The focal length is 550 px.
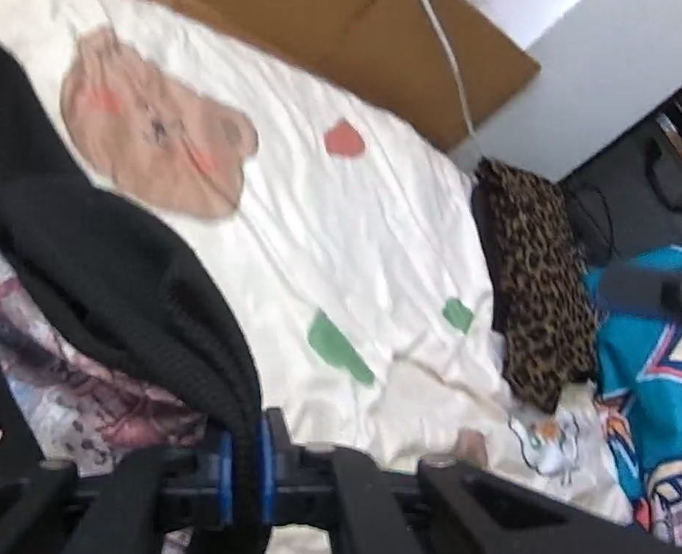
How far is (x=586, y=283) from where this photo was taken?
2.526ft

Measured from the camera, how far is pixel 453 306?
2.058 ft

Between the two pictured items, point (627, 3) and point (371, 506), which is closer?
point (371, 506)

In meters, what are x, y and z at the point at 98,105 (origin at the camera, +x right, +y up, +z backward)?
(-0.214, 0.158, -0.442)

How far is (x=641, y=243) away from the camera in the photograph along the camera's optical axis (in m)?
1.098

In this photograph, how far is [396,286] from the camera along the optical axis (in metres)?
0.583

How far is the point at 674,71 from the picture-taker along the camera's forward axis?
2.253 feet

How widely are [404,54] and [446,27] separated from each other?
74 mm

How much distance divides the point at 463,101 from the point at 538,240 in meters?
0.224

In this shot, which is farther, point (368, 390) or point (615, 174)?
point (615, 174)

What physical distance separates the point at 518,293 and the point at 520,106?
303 millimetres

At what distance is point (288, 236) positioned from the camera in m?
0.517

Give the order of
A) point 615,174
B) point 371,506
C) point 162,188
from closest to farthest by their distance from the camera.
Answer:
point 371,506 → point 162,188 → point 615,174

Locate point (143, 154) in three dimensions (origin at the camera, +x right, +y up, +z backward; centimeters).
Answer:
(-17.2, 11.0, -45.1)

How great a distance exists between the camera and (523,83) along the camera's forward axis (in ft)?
2.344

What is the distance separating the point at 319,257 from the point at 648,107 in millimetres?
617

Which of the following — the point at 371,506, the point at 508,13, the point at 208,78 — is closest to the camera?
the point at 371,506

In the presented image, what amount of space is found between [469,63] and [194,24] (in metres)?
0.369

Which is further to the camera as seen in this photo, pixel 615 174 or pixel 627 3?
pixel 615 174

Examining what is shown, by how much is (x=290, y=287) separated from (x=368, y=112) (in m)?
0.340

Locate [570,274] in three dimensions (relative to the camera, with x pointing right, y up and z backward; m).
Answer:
(0.323, 0.004, -0.716)

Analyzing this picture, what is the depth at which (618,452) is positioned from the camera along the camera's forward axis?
73.9 cm

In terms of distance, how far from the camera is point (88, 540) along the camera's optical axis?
6.2 centimetres
